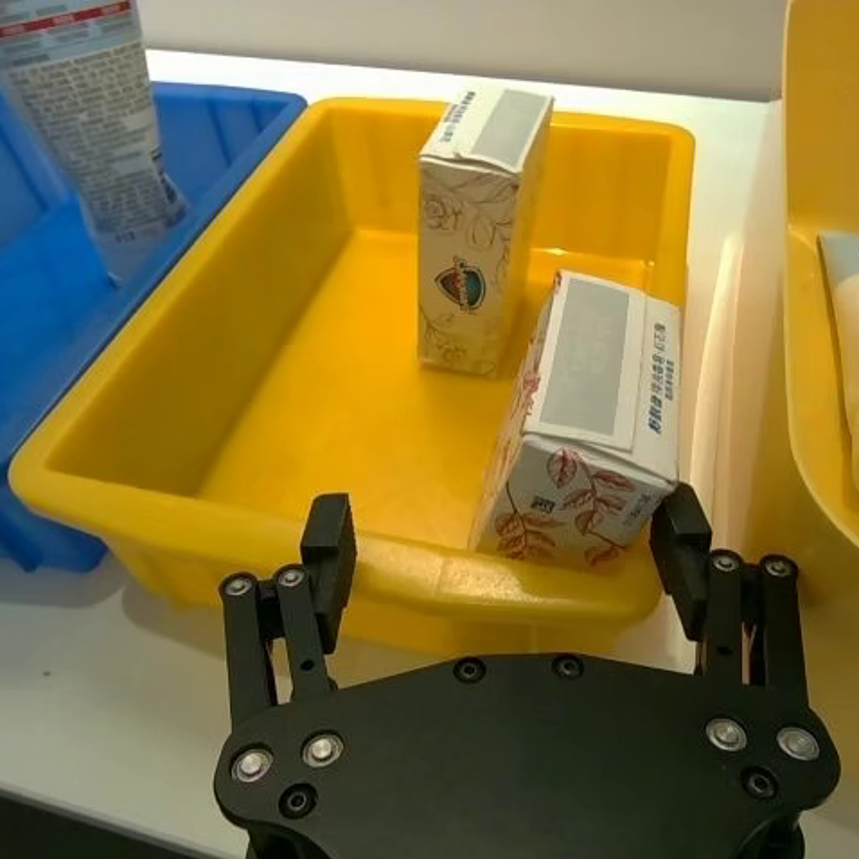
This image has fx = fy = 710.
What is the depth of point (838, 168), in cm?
31.8
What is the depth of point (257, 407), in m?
0.288
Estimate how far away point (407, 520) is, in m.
0.253
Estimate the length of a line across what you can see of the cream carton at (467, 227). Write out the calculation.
Physical size ≈ 10.6 cm
Edges: (443, 367), (493, 87)
Size in the image = √((493 − 443)² + (367 − 87)²) = 284 px
